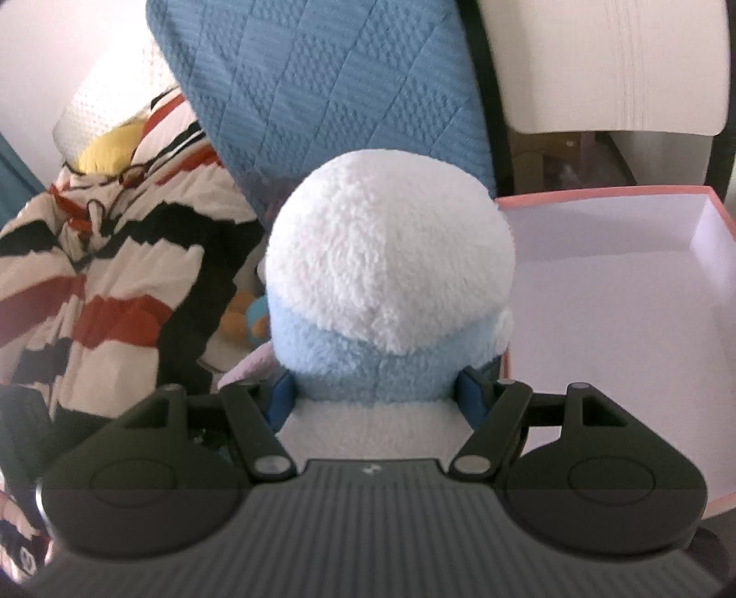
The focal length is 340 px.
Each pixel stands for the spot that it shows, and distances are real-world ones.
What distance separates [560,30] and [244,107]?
0.354 metres

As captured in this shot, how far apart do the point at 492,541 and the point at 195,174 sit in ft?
2.252

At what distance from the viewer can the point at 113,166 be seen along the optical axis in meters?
0.998

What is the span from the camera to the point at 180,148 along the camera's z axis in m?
0.706

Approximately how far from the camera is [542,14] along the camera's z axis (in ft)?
0.670

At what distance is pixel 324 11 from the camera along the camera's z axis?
0.788ft

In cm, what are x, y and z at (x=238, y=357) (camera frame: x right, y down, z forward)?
(-19.1, 10.3, 45.8)

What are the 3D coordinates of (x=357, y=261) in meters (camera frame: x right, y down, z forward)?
(-0.004, -0.007, 0.094)

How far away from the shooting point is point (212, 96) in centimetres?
34.4

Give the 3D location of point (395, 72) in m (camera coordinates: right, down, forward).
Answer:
(0.023, -0.199, 0.275)

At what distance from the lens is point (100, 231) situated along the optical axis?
61.6cm

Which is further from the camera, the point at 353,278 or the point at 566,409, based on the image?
the point at 353,278

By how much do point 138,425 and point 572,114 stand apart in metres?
0.396

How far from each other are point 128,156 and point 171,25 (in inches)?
40.01

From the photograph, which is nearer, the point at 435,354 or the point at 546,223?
the point at 435,354

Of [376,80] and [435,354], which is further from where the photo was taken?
[376,80]

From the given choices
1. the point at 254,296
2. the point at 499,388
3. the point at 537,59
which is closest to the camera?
the point at 499,388

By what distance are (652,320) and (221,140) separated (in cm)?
58.9

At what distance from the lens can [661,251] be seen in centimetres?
33.6

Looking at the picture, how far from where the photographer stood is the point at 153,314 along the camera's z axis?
1.295 feet

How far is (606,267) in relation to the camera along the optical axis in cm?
36.5

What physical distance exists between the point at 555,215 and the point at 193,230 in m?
0.505

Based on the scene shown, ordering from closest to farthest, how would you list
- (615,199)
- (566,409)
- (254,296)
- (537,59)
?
(566,409)
(537,59)
(615,199)
(254,296)
